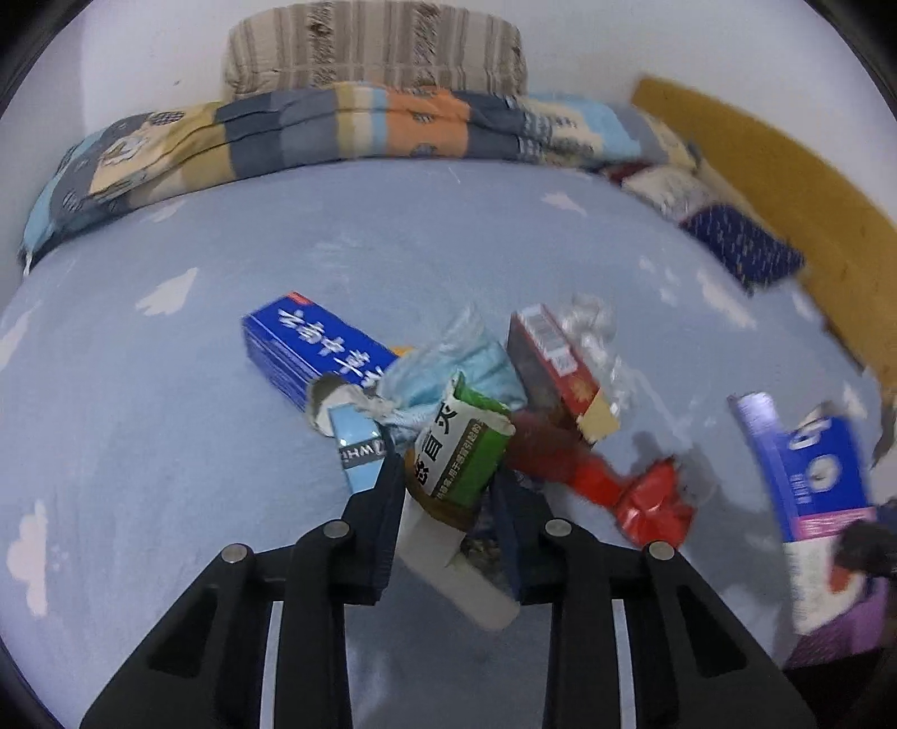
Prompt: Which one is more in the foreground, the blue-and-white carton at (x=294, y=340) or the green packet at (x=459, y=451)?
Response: The green packet is closest.

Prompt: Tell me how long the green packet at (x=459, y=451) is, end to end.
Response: Probably 4 cm.

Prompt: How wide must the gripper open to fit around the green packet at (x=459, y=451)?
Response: It's about 3 cm across.

